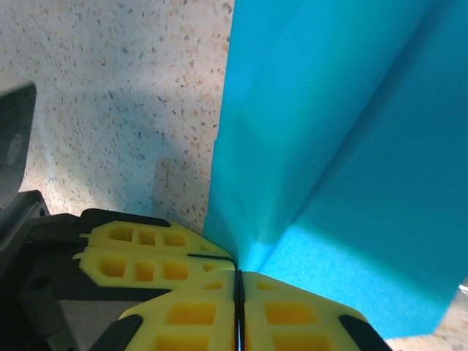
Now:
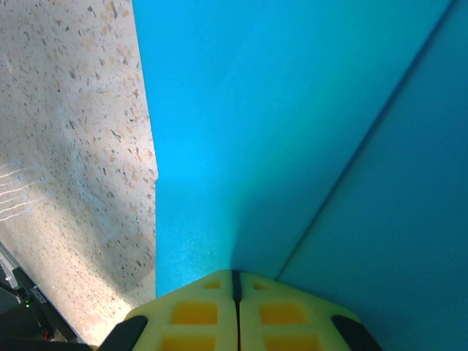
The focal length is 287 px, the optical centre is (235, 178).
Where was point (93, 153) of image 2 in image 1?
[130, 119]
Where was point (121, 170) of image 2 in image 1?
[160, 132]
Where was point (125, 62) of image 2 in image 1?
[187, 38]
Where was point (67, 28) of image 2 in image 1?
[130, 11]
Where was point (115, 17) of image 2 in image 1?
[184, 3]
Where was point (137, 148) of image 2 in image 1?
[183, 110]
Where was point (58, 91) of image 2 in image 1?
[103, 64]
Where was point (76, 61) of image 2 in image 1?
[132, 38]
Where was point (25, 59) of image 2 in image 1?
[69, 37]
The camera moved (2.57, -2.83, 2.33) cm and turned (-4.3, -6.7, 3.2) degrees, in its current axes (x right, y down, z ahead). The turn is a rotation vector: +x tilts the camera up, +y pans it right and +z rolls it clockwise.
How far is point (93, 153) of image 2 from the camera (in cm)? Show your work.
Same point in image 1: (130, 119)
Lens distortion: small
With the camera's turn undone = (130, 119) rotated by (4.3, 6.7, -3.2) degrees = (162, 104)
Disparity in x = 162 - 93 = 69 px
Pixels from centre = 162 - 235 = -73 px
Depth = (focal length * move right - pixels from centre * move ahead) / disparity = (287 * 2.57 - (-73) * 2.33) / 69 = (737.59 - (-170.09)) / 69 = 907.68 / 69 = 13.2 cm
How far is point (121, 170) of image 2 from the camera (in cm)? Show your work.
Same point in image 1: (160, 132)
Lens distortion: small
With the camera's turn undone = (160, 132) rotated by (4.3, 6.7, -3.2) degrees = (191, 114)
Disparity in x = 191 - 121 = 70 px
Pixels from centre = 191 - 235 = -44 px
Depth = (focal length * move right - pixels from centre * move ahead) / disparity = (287 * 2.57 - (-44) * 2.33) / 70 = (737.59 - (-102.52)) / 70 = 840.11 / 70 = 12.0 cm
